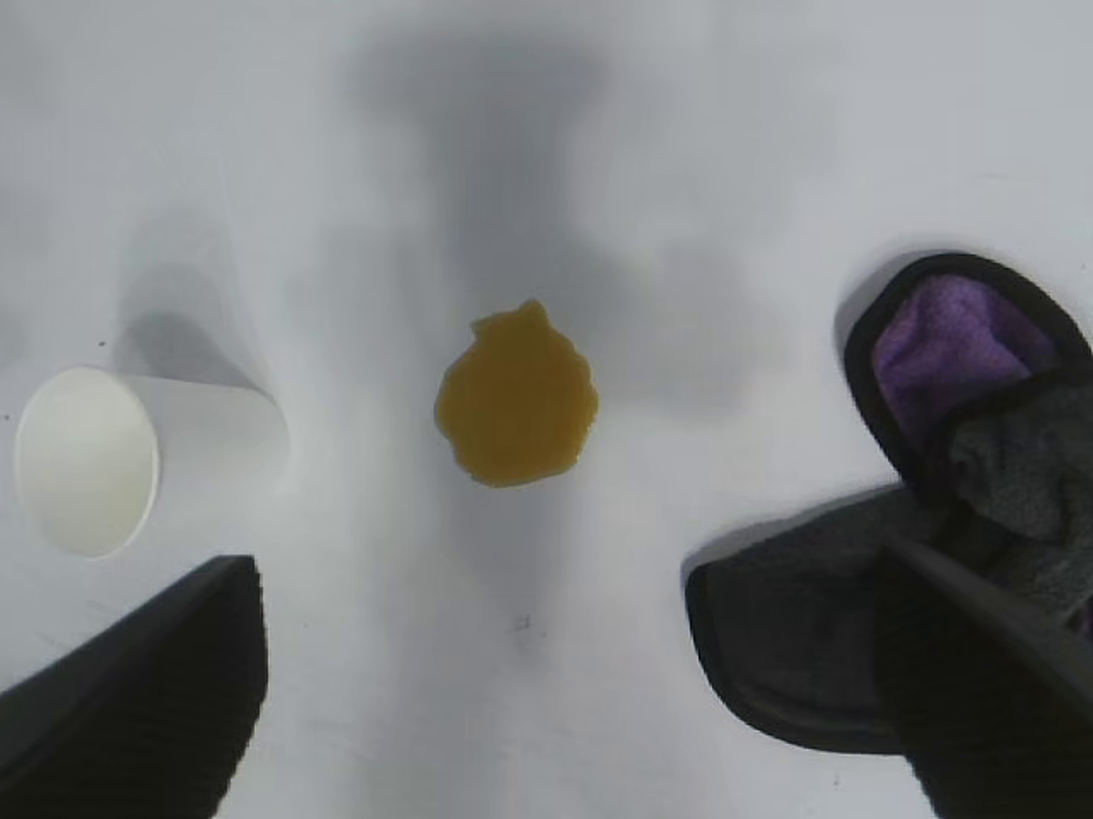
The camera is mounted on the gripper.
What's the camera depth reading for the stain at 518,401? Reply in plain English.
Its depth is about 32.7 centimetres.

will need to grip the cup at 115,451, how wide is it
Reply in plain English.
Somewhere near 5.5 centimetres.

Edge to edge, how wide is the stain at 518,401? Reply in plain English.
Something like 6.3 centimetres.

